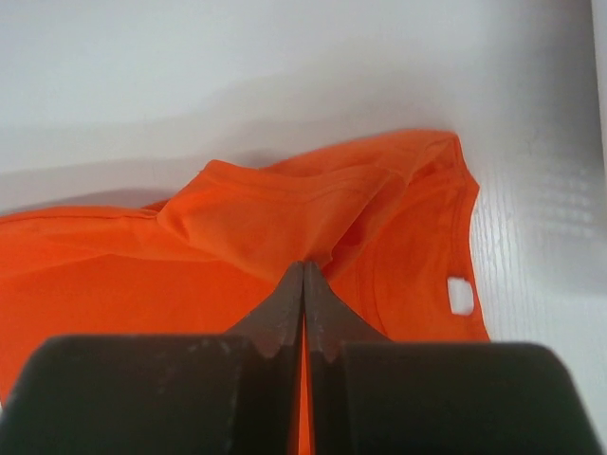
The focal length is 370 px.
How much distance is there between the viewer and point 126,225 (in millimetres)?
305

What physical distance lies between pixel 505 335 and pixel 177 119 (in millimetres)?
324

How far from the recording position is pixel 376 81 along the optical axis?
276 mm

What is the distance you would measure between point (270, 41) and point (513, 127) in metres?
0.20

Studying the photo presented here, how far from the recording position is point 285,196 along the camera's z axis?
23.0 cm

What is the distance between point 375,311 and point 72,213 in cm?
27.4

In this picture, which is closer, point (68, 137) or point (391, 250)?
point (391, 250)

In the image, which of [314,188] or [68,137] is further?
[68,137]

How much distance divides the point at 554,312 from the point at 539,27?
0.625ft

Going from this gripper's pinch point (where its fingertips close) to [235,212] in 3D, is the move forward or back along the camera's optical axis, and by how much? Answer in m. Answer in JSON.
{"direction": "forward", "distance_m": 0.087}

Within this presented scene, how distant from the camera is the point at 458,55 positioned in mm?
256

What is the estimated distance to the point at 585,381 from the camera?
25.1cm

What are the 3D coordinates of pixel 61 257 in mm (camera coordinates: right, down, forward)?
(-236, 24, 356)

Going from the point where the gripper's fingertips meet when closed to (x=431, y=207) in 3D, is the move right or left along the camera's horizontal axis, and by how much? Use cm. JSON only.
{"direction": "right", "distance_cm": 9.2}

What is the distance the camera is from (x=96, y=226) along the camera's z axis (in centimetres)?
31.5

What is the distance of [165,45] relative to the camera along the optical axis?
335 mm

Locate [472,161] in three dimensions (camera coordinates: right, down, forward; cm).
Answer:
(11.9, -5.0, 26.1)

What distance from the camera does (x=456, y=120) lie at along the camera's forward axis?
0.26m

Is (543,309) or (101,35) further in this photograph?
(101,35)

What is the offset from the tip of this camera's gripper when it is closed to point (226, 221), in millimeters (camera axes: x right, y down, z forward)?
(-49, -25, 87)

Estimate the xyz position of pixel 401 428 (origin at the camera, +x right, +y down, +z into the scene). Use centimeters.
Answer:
(0.8, 1.6, 2.9)

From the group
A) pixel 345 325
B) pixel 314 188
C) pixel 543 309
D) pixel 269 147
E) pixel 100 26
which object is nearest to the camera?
pixel 345 325

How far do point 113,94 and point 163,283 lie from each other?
19.3 cm

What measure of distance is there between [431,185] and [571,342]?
0.14 metres

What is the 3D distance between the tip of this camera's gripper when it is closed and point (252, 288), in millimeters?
185

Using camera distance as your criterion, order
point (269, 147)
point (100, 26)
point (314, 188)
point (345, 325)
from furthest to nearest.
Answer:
point (100, 26), point (269, 147), point (314, 188), point (345, 325)

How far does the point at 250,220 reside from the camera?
0.761 ft
